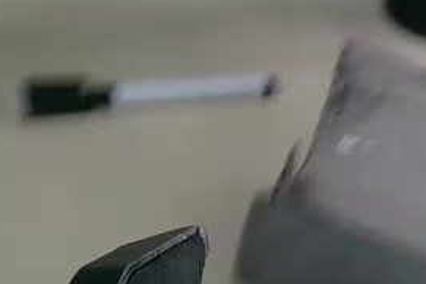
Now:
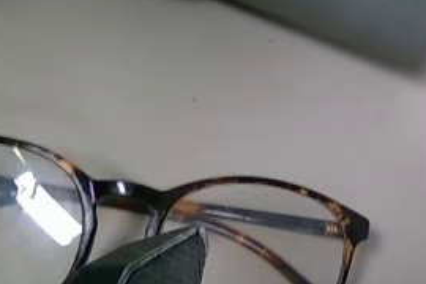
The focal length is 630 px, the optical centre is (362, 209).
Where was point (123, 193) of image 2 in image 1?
out of view
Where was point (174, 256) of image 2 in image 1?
on the gripper
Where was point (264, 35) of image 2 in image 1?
out of view
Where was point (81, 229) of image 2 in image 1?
out of view
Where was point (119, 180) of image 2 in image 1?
out of view
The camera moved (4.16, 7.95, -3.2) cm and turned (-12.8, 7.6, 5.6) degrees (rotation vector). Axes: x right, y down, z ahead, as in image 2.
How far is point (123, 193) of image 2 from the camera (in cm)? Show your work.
Match in image 1: out of view, so can't triangulate
Depth ≈ 17.0 cm
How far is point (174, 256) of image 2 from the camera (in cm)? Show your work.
Match in image 1: it moves with the camera, so can't triangulate
Depth ≈ 8.7 cm
